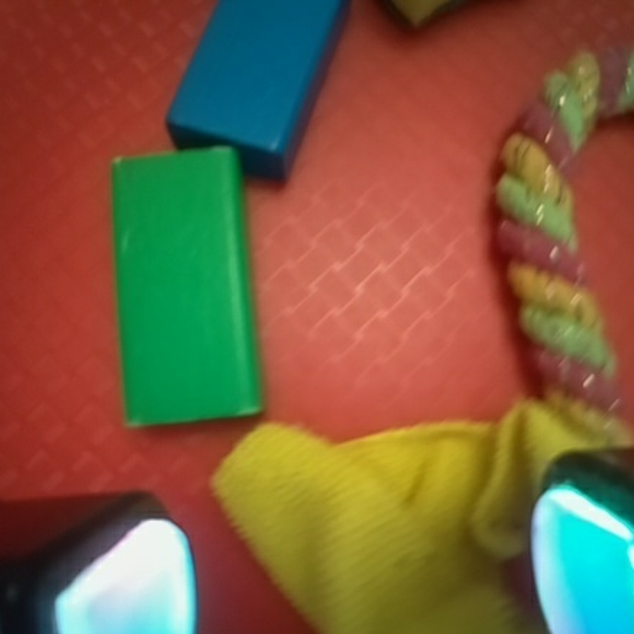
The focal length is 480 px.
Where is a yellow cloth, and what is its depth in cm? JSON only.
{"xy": [386, 533], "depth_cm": 9.1}
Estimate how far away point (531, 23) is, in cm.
13.5
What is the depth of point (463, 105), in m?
0.129
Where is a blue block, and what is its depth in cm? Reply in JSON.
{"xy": [254, 76], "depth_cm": 10.8}
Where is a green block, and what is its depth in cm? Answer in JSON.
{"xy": [190, 354], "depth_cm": 9.9}
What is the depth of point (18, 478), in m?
0.105
